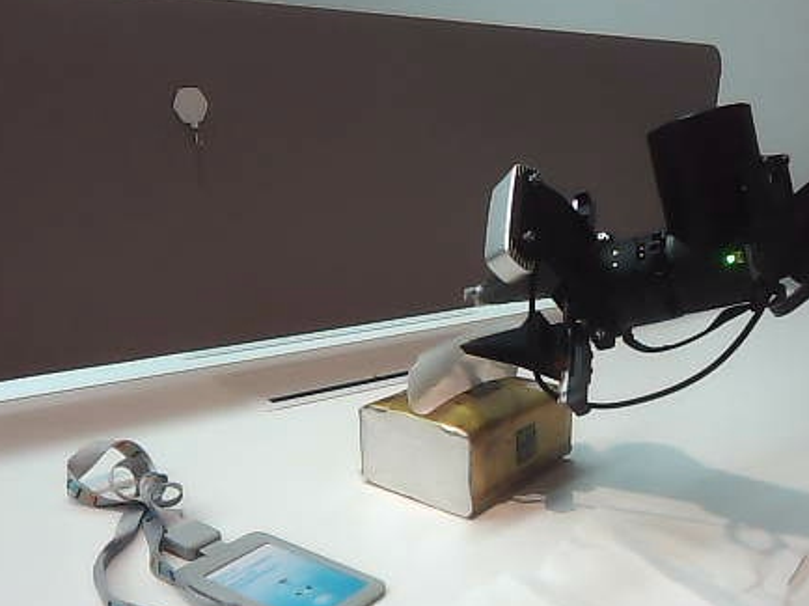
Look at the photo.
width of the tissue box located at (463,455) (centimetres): 8.5
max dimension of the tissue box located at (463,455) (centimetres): 16.1
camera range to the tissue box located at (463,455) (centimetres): 54.8
